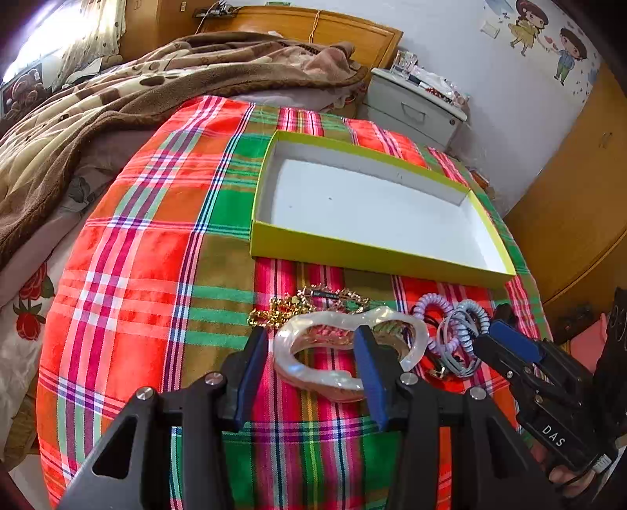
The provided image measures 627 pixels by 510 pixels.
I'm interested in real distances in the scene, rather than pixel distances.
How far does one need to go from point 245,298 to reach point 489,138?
4.811 feet

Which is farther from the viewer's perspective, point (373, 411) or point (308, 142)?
point (308, 142)

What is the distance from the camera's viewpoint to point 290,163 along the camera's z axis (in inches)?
9.73

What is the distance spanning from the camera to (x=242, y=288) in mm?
157

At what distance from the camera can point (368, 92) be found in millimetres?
737

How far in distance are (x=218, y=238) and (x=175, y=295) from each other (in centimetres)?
5.6

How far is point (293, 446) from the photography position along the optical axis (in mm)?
110

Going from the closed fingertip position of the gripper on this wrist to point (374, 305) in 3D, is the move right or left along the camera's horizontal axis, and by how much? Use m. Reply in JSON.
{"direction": "right", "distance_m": 0.049}

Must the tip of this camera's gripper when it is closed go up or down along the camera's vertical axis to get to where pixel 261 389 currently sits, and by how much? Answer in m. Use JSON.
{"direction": "down", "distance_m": 0.035}

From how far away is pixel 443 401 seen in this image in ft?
0.22

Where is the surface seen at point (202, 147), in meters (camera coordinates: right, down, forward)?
(-0.126, -0.143, 0.236)

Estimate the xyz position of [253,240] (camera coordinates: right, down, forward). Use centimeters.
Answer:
(-3.8, -2.0, 15.9)

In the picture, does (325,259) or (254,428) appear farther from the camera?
(325,259)

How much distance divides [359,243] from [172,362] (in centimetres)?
14.4

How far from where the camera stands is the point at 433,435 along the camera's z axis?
0.05 meters

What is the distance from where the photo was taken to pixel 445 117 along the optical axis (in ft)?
2.18

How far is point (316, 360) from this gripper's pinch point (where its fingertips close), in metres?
0.03

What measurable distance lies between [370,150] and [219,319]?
0.24 m

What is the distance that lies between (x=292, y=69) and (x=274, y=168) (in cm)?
54.6

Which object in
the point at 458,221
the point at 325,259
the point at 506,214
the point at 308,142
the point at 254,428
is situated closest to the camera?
the point at 254,428

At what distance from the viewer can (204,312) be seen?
0.14 meters

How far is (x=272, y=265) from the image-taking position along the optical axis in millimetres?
173

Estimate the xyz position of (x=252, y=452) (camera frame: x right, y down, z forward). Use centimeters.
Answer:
(-3.2, 10.0, 10.2)

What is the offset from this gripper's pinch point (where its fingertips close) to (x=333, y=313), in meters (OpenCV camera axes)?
(0.013, -0.010, 0.002)

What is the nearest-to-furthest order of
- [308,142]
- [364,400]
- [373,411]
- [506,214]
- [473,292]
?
[373,411]
[364,400]
[473,292]
[308,142]
[506,214]

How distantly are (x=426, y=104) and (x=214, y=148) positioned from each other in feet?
2.76

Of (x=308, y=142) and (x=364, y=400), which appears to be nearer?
(x=364, y=400)
